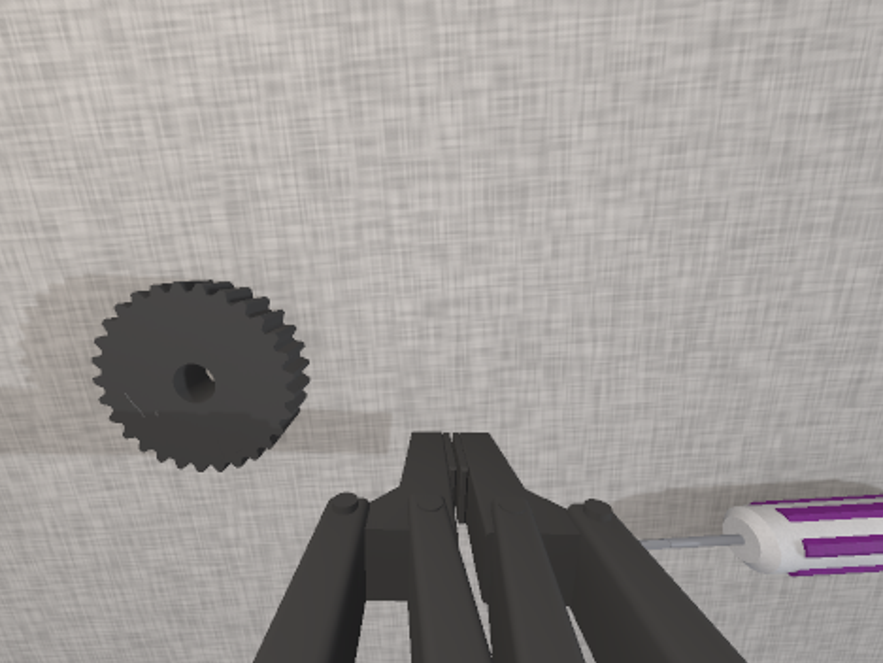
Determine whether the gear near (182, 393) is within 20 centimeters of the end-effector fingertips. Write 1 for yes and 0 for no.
1

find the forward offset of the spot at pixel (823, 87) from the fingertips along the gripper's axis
~1.2 centimeters.

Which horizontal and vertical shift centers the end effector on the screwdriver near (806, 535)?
Right by 10.7 centimeters, then down by 2.5 centimeters.

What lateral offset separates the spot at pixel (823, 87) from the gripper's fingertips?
Right by 9.6 centimeters.

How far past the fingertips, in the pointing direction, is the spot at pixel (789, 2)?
~1.1 centimeters.

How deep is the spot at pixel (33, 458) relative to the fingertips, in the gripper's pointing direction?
~1.0 centimeters.

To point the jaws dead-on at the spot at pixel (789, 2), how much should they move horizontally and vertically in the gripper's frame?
Right by 8.2 centimeters, then up by 11.6 centimeters.

